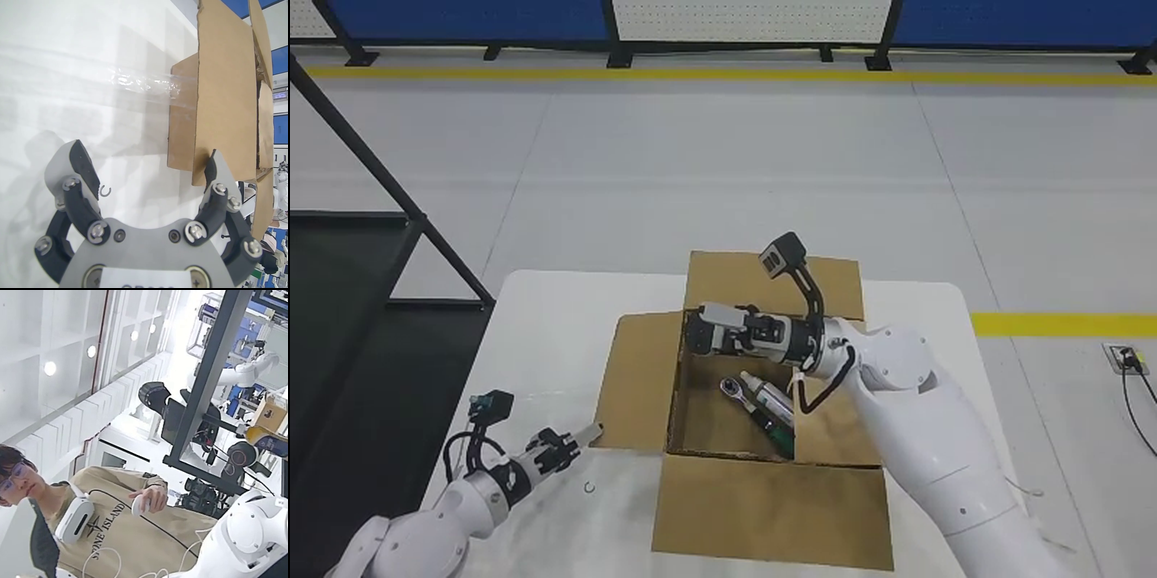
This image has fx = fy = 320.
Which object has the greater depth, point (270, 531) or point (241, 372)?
Point (241, 372).
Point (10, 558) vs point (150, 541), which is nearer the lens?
Point (10, 558).
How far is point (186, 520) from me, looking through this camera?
1036 millimetres.
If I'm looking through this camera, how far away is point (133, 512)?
988 millimetres.
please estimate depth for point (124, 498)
1087 millimetres.
